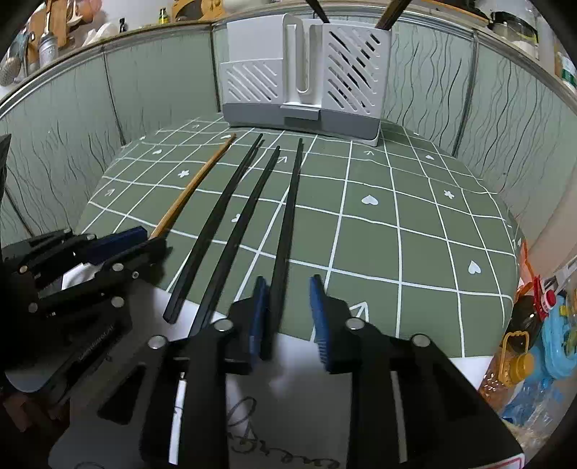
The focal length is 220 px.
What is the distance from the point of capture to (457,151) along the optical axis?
0.437 m

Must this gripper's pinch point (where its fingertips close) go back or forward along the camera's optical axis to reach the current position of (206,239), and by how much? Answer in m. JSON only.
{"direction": "forward", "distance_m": 0.026}

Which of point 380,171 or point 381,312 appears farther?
point 380,171

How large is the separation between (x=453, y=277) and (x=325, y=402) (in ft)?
0.401

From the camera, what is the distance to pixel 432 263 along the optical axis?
0.136 meters

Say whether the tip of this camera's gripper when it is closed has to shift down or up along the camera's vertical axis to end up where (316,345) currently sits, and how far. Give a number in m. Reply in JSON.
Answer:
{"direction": "down", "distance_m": 0.024}

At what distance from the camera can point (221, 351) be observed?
0.065 metres

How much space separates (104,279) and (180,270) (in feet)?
0.187

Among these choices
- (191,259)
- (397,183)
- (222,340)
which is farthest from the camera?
(397,183)

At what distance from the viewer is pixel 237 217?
16.9cm

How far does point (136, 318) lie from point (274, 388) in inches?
3.76

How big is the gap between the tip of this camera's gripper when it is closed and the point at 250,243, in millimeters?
44

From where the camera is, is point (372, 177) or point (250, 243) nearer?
point (250, 243)

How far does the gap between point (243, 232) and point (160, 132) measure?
1.076ft

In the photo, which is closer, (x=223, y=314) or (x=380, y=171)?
(x=223, y=314)

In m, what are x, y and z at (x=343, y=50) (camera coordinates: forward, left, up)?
(0.192, -0.068, 0.216)

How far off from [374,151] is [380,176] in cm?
6.5

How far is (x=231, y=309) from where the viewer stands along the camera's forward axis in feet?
0.297

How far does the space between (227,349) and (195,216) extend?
0.428 ft

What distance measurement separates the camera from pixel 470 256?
13.6 centimetres

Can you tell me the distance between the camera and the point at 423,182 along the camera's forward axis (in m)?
0.209

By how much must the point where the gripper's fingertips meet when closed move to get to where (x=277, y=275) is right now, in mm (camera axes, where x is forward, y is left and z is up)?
(4, 7, 9)

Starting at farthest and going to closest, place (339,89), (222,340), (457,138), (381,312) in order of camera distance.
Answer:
(457,138), (339,89), (381,312), (222,340)

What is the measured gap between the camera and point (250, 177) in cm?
20.8

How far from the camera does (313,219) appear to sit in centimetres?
16.6

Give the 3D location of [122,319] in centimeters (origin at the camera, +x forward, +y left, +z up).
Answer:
(7.7, 7.7, -4.2)

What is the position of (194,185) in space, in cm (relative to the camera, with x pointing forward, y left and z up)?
(20.0, 8.9, 4.4)
